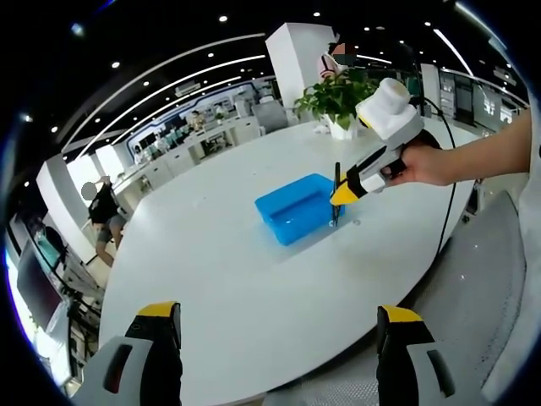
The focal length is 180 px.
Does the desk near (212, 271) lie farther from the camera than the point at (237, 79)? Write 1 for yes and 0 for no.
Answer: 0
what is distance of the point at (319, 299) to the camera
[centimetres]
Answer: 24.5 centimeters.
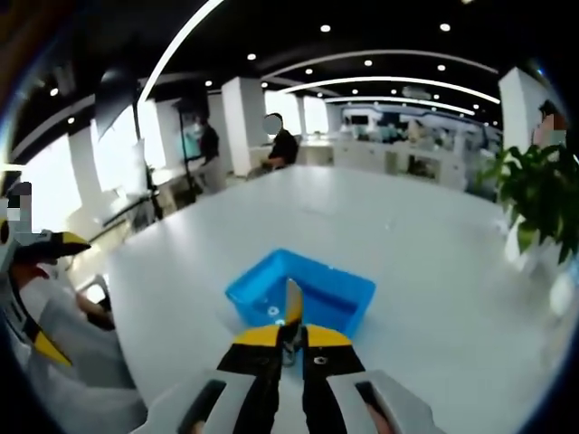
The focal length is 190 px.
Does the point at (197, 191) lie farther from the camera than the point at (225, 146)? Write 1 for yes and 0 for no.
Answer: 0
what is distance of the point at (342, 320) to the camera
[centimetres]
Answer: 24.2 centimeters.
